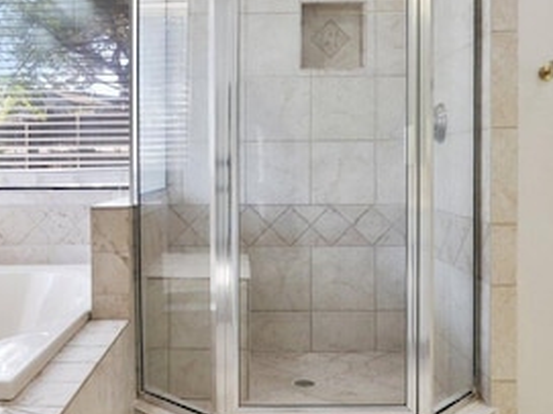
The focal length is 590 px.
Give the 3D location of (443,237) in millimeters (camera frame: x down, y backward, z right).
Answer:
(89, -1980, 524)

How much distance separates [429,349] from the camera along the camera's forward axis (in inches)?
76.7

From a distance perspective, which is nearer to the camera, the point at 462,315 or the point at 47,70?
the point at 462,315

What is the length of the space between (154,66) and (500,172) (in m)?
1.22

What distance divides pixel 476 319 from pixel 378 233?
443 millimetres

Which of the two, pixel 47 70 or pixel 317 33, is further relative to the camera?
pixel 47 70

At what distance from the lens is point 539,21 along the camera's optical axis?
6.56ft

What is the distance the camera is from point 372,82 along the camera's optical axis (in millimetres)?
2098

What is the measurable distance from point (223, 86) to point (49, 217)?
1369mm

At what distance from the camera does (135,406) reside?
1968mm

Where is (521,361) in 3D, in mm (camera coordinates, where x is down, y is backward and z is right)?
(500, -2103, 792)

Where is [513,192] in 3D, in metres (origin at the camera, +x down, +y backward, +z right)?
(-0.06, -2.04, 0.76)

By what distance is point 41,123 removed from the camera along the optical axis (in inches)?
107

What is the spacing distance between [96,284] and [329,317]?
90 cm

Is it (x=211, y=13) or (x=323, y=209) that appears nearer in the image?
(x=211, y=13)

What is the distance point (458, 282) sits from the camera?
211 cm

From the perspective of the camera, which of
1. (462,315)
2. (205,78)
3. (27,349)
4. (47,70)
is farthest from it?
(47,70)

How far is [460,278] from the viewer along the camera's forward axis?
2.12 metres

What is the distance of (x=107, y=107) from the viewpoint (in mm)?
2730

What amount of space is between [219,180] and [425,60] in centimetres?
74

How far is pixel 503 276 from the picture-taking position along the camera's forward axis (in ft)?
6.76

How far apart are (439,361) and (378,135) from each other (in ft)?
2.47

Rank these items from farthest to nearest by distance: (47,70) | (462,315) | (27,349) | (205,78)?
(47,70), (462,315), (205,78), (27,349)
